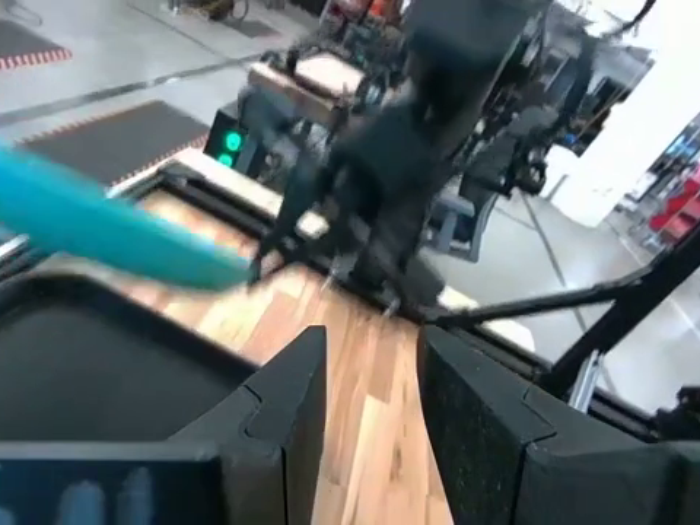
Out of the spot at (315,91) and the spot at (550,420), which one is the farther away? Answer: The spot at (315,91).
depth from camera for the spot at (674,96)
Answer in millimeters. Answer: 5164 millimetres.
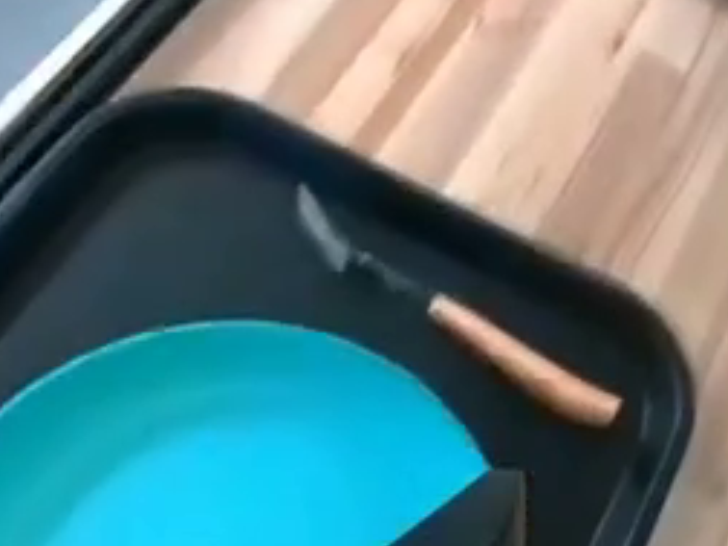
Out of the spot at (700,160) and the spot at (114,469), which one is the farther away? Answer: The spot at (700,160).
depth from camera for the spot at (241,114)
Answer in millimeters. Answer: 544 millimetres.
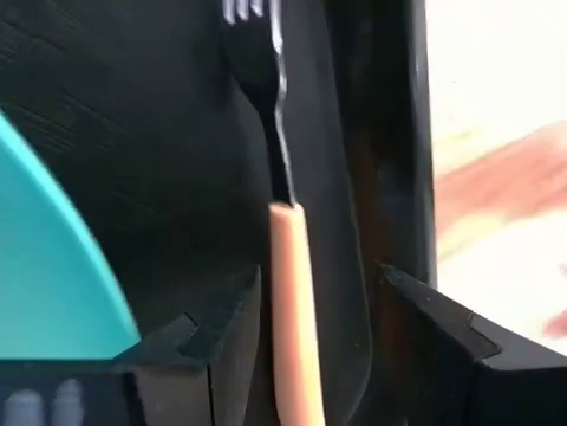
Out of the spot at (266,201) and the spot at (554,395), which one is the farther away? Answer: The spot at (266,201).
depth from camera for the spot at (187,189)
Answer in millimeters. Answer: 110 millimetres.
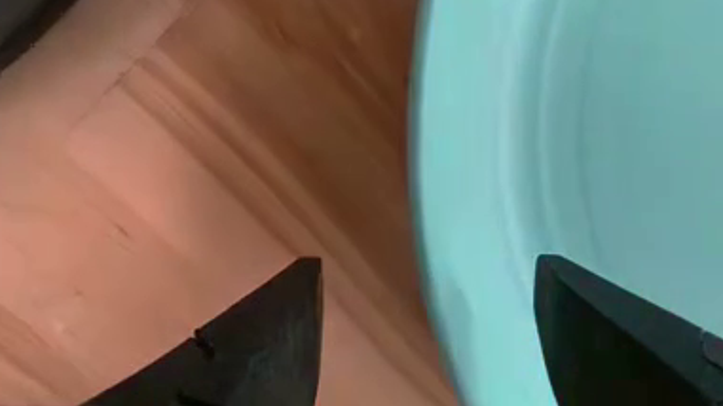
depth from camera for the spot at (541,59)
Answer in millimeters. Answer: 125 millimetres.
